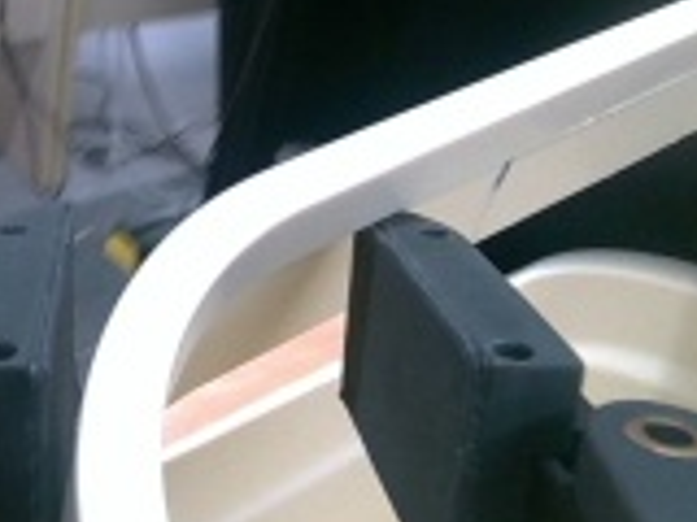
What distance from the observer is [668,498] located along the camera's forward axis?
67mm

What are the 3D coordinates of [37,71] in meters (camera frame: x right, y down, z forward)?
(-0.554, -0.341, 1.618)

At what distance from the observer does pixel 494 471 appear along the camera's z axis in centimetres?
7.9

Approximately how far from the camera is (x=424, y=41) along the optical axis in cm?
156.1

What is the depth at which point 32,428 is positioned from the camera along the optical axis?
7.1 centimetres

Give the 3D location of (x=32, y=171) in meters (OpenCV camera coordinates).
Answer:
(-0.603, -0.171, 1.740)

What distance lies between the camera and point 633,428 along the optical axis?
0.075 m

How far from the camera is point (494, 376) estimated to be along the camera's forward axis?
0.249 ft

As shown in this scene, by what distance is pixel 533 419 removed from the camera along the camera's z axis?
0.254 ft

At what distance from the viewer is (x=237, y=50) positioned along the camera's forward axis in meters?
1.511

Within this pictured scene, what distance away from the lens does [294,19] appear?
1.497 meters

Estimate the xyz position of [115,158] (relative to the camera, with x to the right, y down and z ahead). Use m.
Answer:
(-0.481, -0.212, 1.913)
